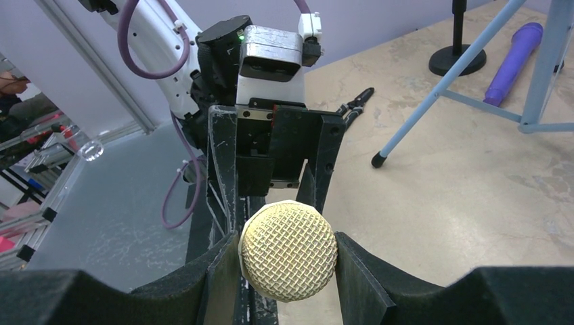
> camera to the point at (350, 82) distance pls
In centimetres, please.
72 cm.
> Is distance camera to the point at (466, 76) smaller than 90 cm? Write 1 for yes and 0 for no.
1
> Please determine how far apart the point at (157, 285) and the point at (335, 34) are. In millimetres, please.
826 mm.
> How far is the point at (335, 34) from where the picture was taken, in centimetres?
79 cm.
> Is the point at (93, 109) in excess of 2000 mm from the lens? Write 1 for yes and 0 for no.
0
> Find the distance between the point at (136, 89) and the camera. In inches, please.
32 in.
